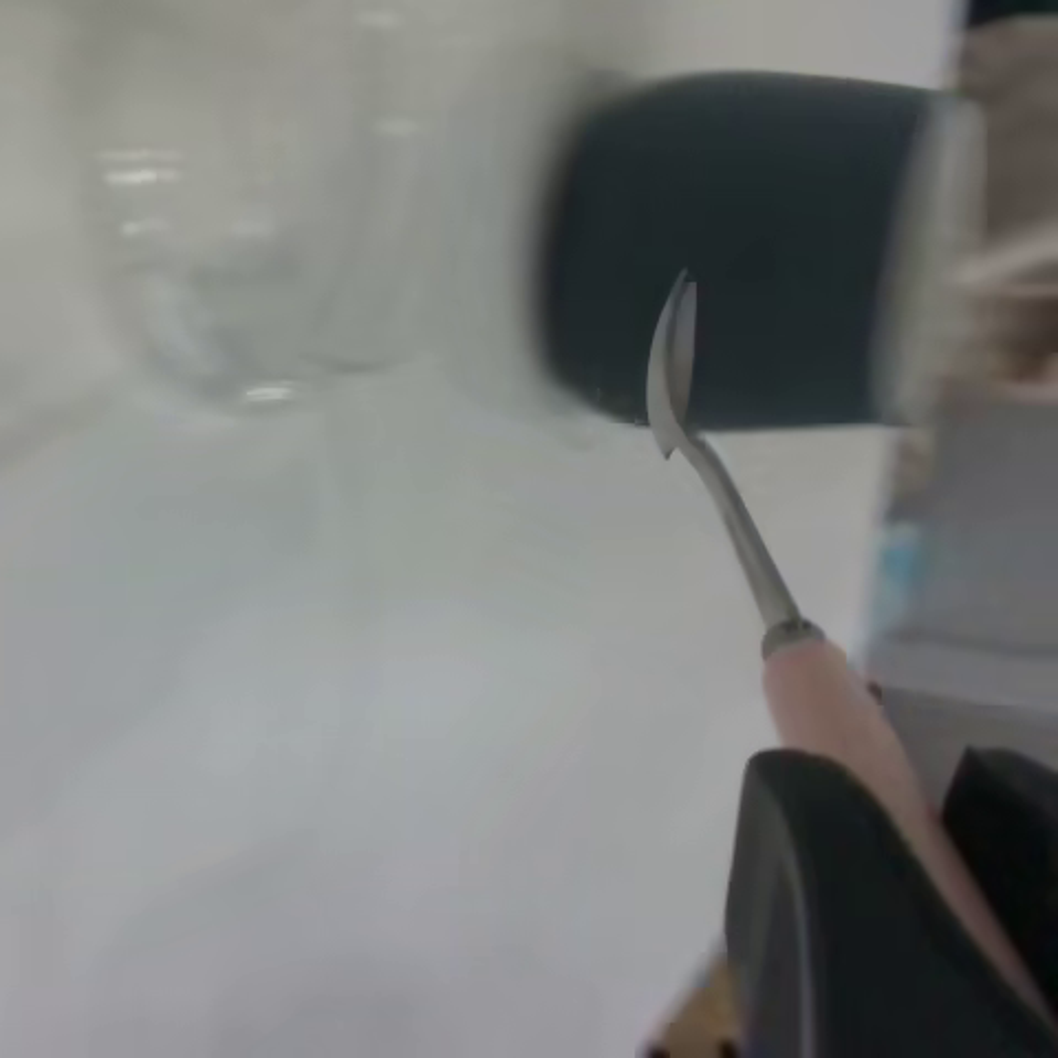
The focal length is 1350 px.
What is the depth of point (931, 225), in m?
0.311
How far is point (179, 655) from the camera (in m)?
0.249
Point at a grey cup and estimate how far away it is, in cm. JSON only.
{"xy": [739, 243], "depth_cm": 31.4}
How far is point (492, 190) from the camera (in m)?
0.320
